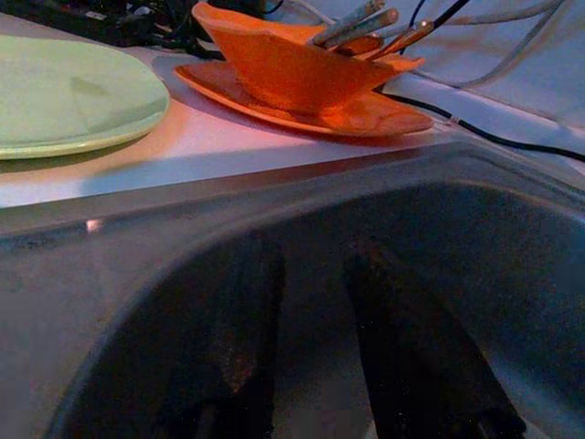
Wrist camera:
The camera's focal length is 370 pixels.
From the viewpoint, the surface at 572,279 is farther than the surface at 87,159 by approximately 9cm.
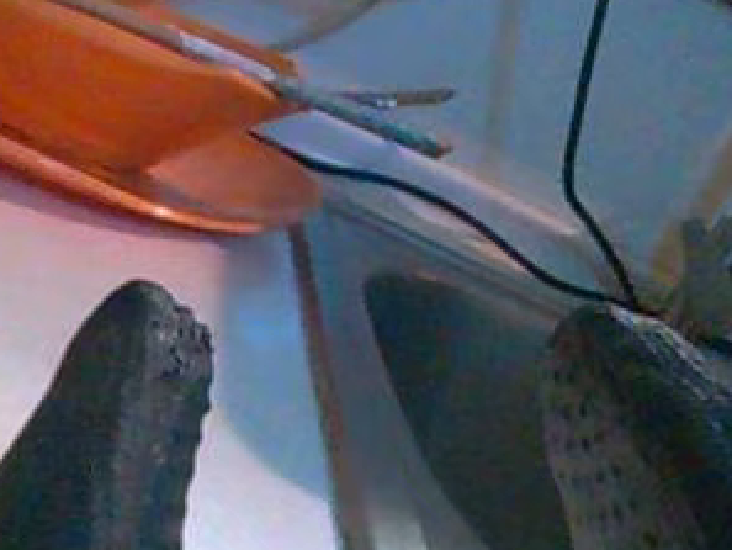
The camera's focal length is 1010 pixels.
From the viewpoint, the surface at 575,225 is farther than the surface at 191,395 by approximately 56cm.
